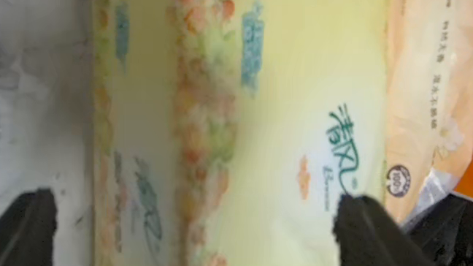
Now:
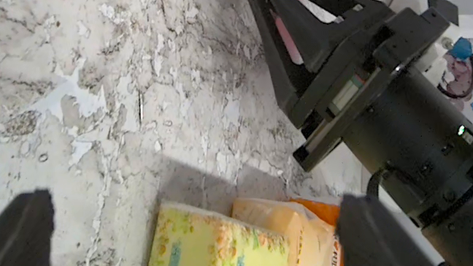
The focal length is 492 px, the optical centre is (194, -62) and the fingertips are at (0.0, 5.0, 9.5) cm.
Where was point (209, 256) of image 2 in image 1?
[170, 30]
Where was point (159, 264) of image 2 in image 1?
[103, 44]
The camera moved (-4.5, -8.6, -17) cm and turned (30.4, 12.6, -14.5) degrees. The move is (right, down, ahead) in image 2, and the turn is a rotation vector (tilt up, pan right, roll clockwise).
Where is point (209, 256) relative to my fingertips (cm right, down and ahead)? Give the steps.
Same point in image 1: (170, 30)
Lens distortion: small
Corrected for the turn = (170, 30) rotated by (-30.4, -12.6, 14.5) degrees = (-40, 347)
Shift in x = -40 - 209 = -249 px
Pixels from centre = -40 - 194 = -234 px
Depth = (focal length * move right - pixels from centre * move ahead) / shift = (492 * (-4.5) - (-234) * (-17)) / (-249) = (-2214 - 3978) / (-249) = -6192 / (-249) = 24.9 cm
Right of the camera: about 0.7 cm
Down from the camera: about 15.0 cm
Offset = (right, down, depth) - fingertips = (0.7, 15.0, 24.9) - (0.0, 5.0, 9.5) = (0.7, 10.0, 15.4) cm
Would the fingertips close on that exact spot? no
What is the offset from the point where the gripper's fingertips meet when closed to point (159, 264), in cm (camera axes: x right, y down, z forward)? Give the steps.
Same point in image 1: (103, 44)
Lens distortion: small
Corrected for the turn = (103, 44) rotated by (-30.4, -12.6, 14.5) degrees = (-146, 355)
Shift in x = -146 - 159 = -305 px
Pixels from centre = -146 - 194 = -340 px
Depth = (focal length * move right - pixels from centre * move ahead) / shift = (492 * (-4.5) - (-340) * (-17)) / (-305) = (-2214 - 5780) / (-305) = -7994 / (-305) = 26.2 cm
Right of the camera: about -1.9 cm
Down from the camera: about 16.2 cm
Offset = (right, down, depth) - fingertips = (-1.9, 16.2, 26.2) - (0.0, 5.0, 9.5) = (-1.9, 11.2, 16.7) cm
Would the fingertips close on that exact spot? no
